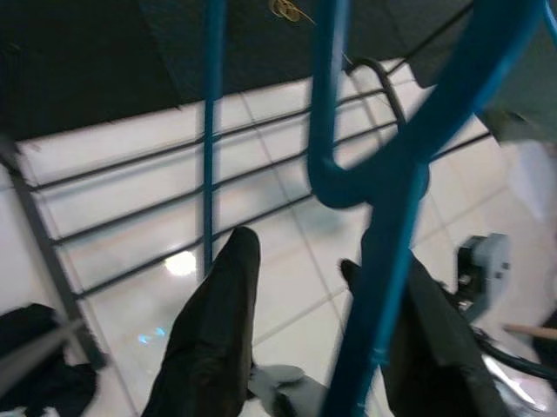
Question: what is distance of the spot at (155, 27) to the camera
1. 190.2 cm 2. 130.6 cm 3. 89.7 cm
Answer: 3.

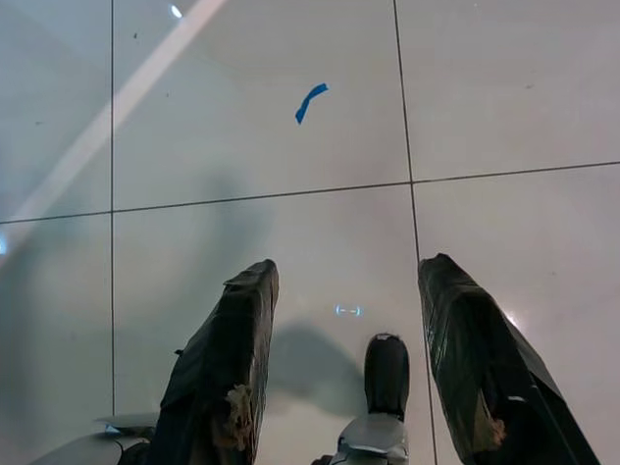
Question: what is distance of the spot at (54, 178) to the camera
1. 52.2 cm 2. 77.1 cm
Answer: 2.

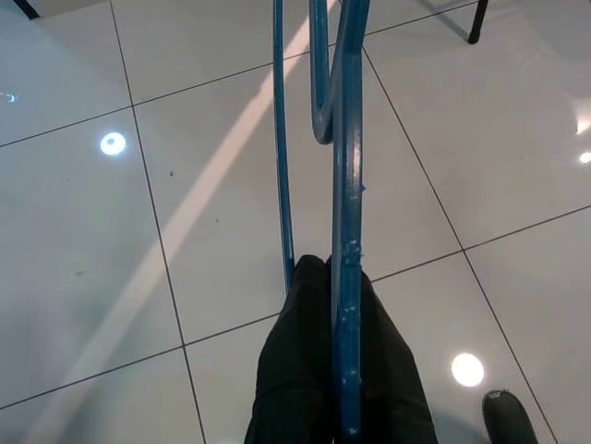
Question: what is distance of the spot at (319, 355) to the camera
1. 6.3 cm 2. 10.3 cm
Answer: 1.

